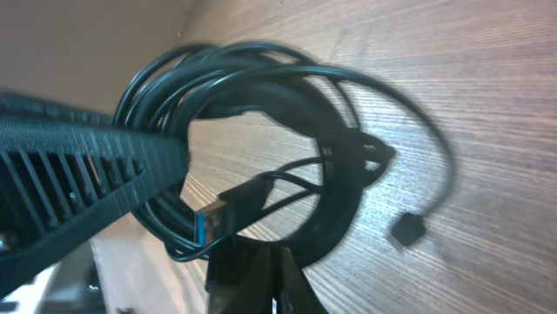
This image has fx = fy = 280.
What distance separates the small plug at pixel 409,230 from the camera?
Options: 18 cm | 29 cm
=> 18 cm
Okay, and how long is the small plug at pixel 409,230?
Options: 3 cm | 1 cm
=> 3 cm
